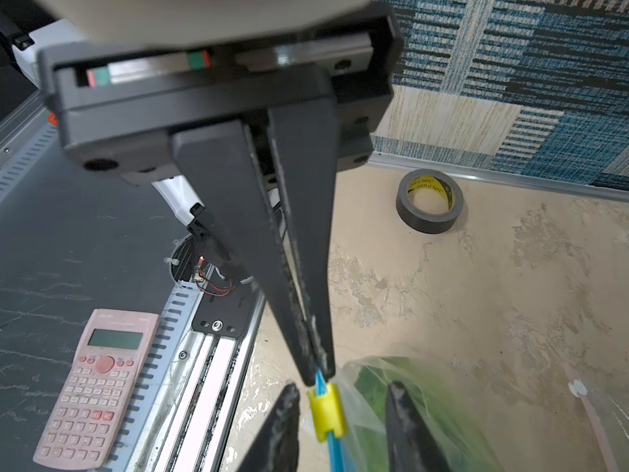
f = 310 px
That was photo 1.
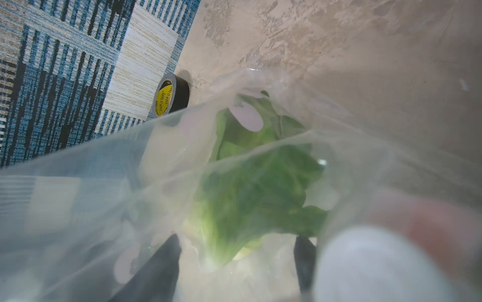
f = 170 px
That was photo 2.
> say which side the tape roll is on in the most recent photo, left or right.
left
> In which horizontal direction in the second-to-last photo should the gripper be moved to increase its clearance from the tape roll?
left
